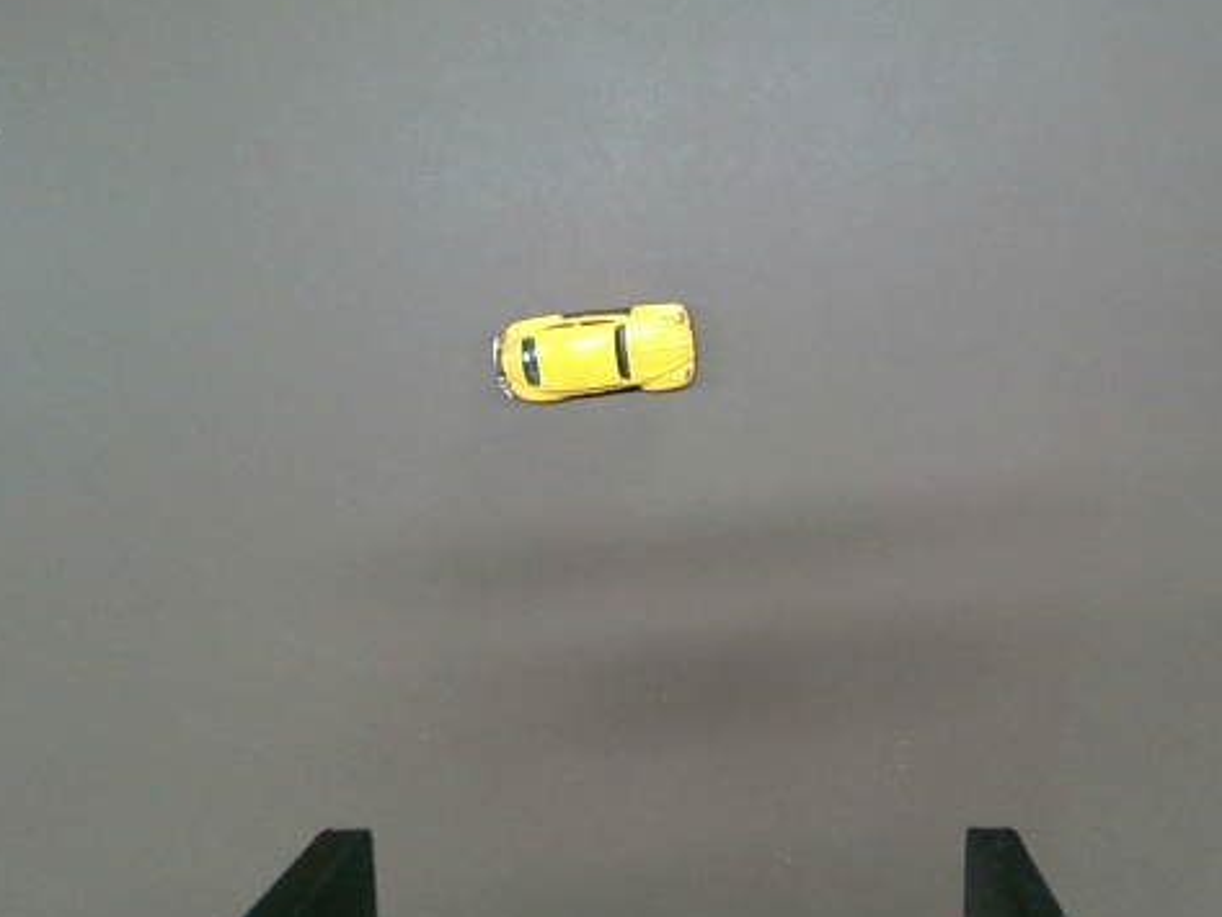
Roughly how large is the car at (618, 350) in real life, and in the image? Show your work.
True size ~ 10.9 cm
Endpoints: (494, 362), (694, 344)
Apparent size = sqrt((694 - 494)**2 + (362 - 344)**2) = 201 px
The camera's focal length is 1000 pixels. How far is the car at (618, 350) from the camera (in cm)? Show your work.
Depth = focal length * true size / apparent size = 1000 * 10.9 / 201 = 54.2 cm
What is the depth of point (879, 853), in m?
0.622
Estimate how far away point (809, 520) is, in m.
0.584
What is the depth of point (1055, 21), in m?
0.539
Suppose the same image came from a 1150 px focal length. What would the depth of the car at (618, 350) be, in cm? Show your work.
Depth = focal length * true size / apparent size = 1150 * 10.9 / 201 = 62.4 cm
